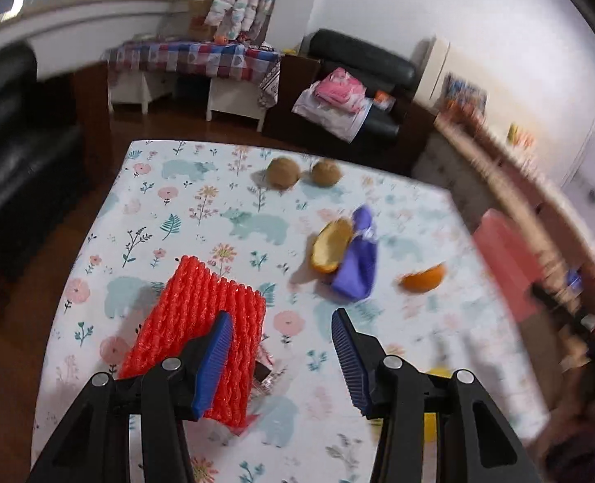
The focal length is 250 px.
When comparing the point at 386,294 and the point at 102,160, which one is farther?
the point at 102,160

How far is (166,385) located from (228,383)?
5.4 centimetres

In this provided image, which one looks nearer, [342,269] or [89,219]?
[342,269]

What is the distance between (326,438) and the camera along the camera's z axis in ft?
0.42

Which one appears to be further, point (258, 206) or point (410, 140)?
point (410, 140)

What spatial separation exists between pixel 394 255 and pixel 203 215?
0.21m

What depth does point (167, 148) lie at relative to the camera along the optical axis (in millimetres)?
280

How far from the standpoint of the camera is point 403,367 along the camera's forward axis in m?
0.07

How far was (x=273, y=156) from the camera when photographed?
1.053ft

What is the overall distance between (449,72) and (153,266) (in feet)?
7.21

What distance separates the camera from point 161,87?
143.3 cm

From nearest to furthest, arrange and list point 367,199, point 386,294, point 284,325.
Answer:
point 284,325, point 386,294, point 367,199

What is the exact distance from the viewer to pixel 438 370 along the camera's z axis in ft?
0.60

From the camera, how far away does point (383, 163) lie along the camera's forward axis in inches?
55.90

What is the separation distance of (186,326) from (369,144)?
4.759 ft

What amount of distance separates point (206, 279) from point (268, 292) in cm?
6.7

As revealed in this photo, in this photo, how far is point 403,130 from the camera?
125.4 centimetres

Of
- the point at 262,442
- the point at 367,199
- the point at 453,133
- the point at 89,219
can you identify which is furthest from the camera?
the point at 453,133

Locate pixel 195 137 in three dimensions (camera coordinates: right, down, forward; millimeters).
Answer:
(-585, -617, 1303)

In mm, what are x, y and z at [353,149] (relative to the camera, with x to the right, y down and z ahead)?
(330, -541, 1387)

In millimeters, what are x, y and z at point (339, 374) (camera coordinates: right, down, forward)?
(32, 97, 165)

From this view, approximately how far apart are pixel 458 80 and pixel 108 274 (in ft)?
7.24

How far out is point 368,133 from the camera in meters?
1.29
